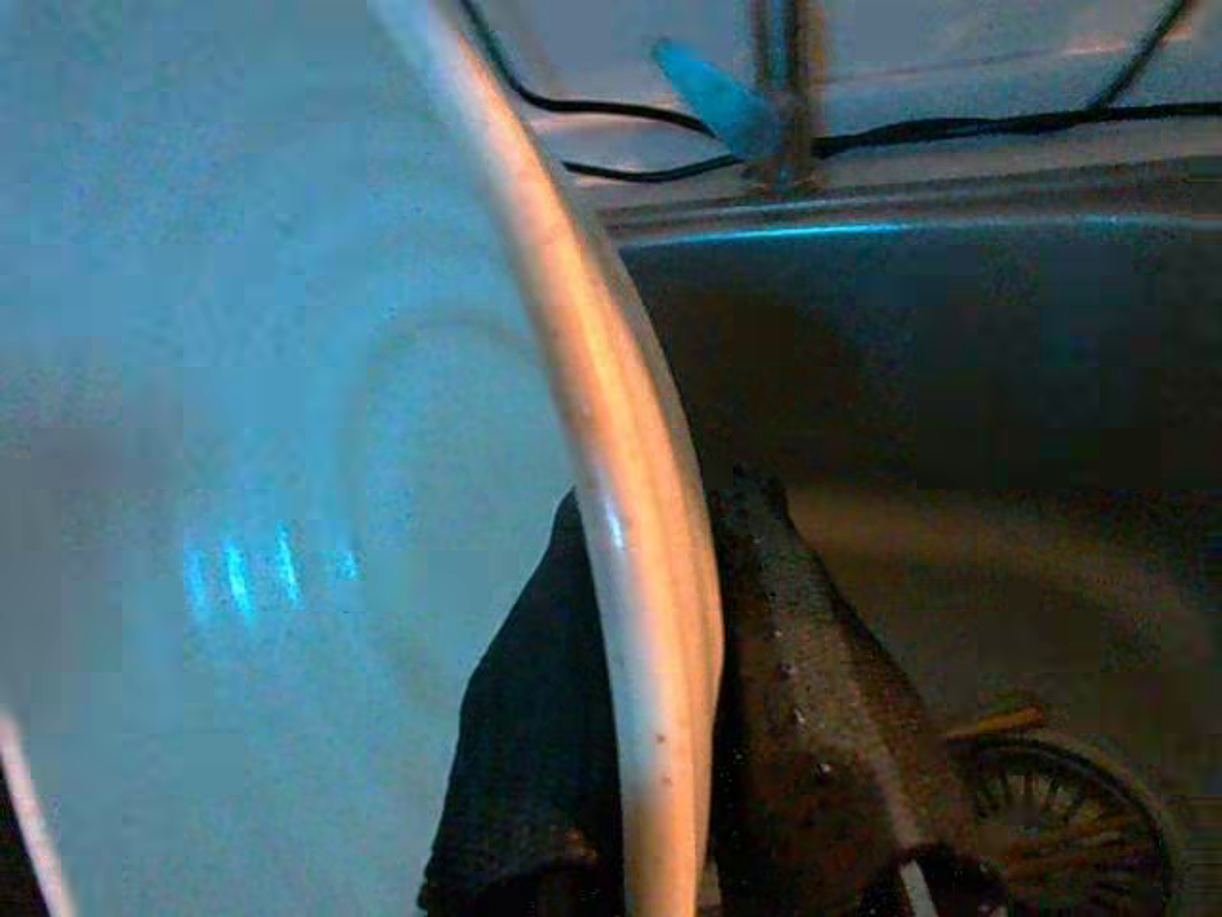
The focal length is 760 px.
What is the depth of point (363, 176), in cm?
10.7
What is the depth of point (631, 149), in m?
0.445
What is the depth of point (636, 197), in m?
0.431
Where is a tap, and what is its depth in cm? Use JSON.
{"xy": [760, 123], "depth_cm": 36.6}
